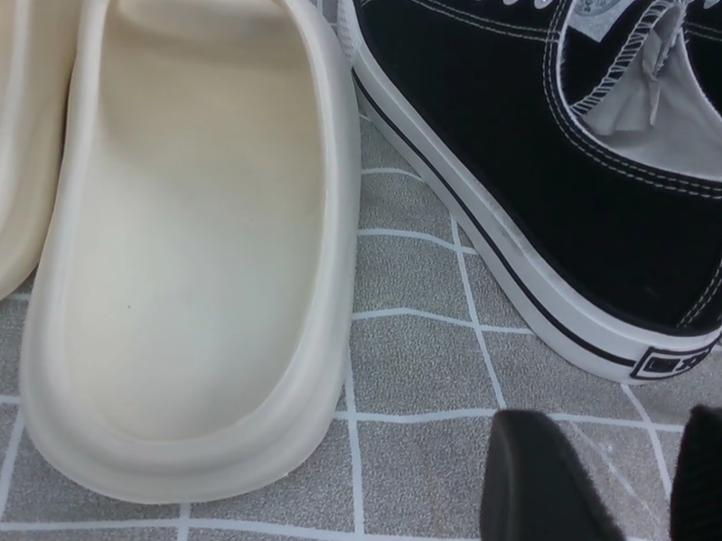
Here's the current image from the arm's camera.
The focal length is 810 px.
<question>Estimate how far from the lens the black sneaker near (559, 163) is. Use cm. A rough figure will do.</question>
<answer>28cm.</answer>
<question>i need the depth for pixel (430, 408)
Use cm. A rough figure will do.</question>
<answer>28cm.</answer>
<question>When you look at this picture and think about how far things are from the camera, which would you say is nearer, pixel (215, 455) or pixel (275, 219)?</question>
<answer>Pixel (215, 455).</answer>
